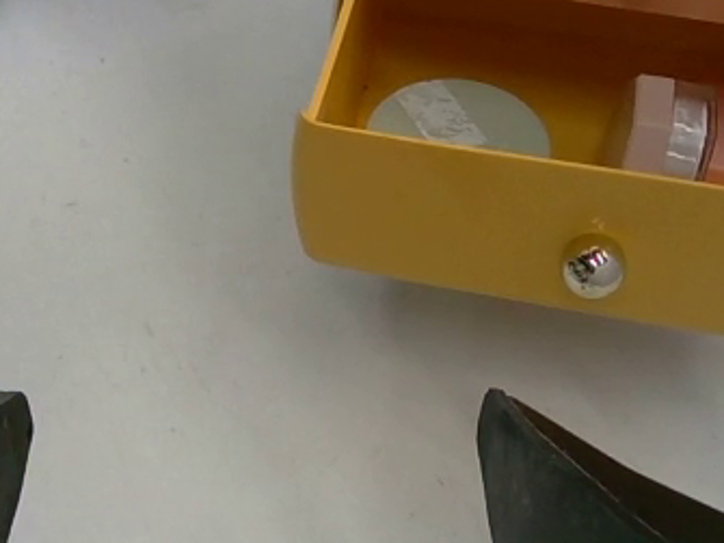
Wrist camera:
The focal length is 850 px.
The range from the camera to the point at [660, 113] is 31.7cm.
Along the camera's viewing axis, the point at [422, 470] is 40.5cm out.
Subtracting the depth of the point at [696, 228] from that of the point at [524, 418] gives -16.5cm.
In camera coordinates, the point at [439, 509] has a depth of 39.4cm.
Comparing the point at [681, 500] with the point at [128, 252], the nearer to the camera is the point at [681, 500].
